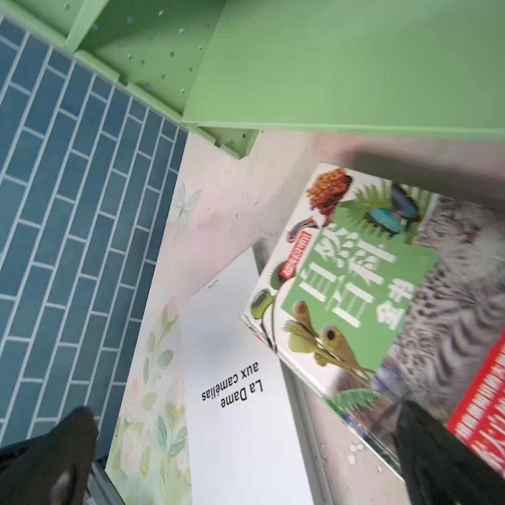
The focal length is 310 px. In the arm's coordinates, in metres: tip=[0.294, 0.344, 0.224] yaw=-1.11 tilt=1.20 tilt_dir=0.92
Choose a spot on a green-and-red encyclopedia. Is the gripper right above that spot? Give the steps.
Green-and-red encyclopedia: at (388, 297)
Where the gripper would land: (444, 423)
Gap right in the image: about -0.015 m
Gap up in the image: about 0.081 m
Image right, in the arm's axes = (cos(yaw), sin(yaw)) = (cos(-1.11), sin(-1.11)) = (0.445, -0.896)
Image up, in the arm's axes = (-sin(yaw), cos(yaw)) = (0.896, 0.445)
Move = gap right * image right + gap up * image up = -0.015 * (0.445, -0.896) + 0.081 * (0.896, 0.445) = (0.066, 0.049) m
Goal = tip + move = (0.294, 0.344) + (0.066, 0.049) = (0.360, 0.393) m
Length of the move = sqrt(0.066^2 + 0.049^2) = 0.082 m
Lined up (within 0.02 m)? 0.082 >= 0.02, so no
